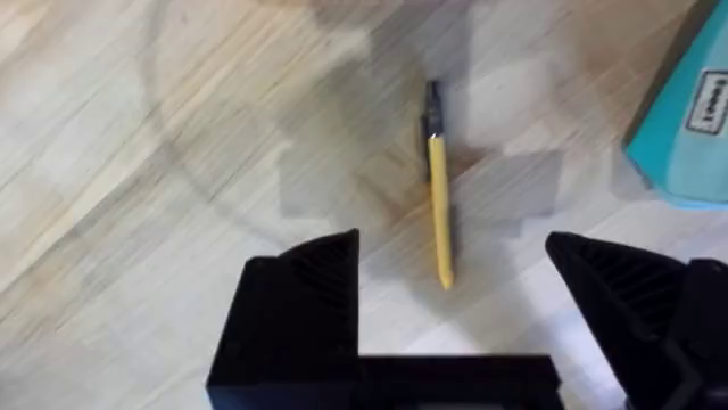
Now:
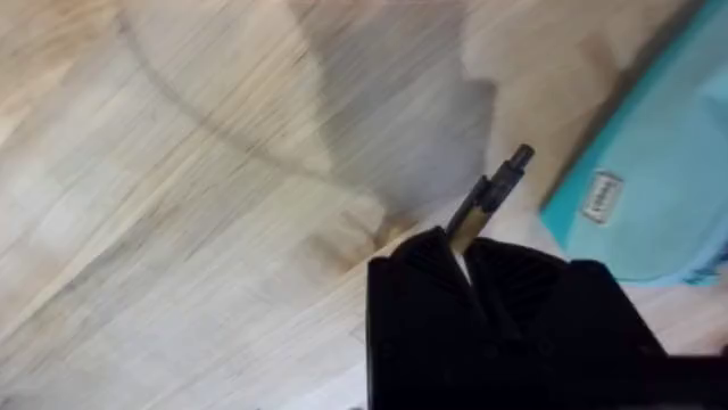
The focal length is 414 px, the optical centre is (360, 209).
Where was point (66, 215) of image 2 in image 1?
[78, 140]
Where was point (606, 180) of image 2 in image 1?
[718, 78]
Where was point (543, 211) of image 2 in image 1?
[629, 144]
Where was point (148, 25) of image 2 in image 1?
out of view
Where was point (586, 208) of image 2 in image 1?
[693, 121]
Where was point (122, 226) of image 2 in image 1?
[139, 154]
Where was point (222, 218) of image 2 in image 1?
[253, 147]
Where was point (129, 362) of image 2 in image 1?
[133, 336]
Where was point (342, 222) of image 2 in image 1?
[391, 157]
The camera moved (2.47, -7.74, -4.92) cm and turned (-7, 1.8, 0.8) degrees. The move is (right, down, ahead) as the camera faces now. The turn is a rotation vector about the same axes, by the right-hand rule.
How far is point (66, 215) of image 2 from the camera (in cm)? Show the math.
Same point in image 1: (78, 140)
Lens distortion: small
Without the rotation = (78, 140) rotated by (7, -1.8, -0.8) degrees = (49, 89)
Shift in y = 89 − 215 = -126 px
Pixels from centre = 89 − 209 = -120 px
Depth = (focal length × move down − pixels from centre × move ahead) ÷ shift = (414 × (-7.74) − (-120) × (-4.92)) ÷ (-126) = (-3204.36 − 590.4) ÷ (-126) = -3794.76 ÷ (-126) = 30.1 cm
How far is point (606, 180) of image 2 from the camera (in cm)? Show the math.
Same point in image 1: (718, 78)
Lens distortion: small
Without the rotation = (718, 78) rotated by (7, -1.8, -0.8) degrees = (710, 19)
Shift in y = 19 − 180 = -161 px
Pixels from centre = 19 − 209 = -190 px
Depth = (focal length × move down − pixels from centre × move ahead) ÷ shift = (414 × (-7.74) − (-190) × (-4.92)) ÷ (-161) = (-3204.36 − 934.8) ÷ (-161) = -4139.16 ÷ (-161) = 25.7 cm
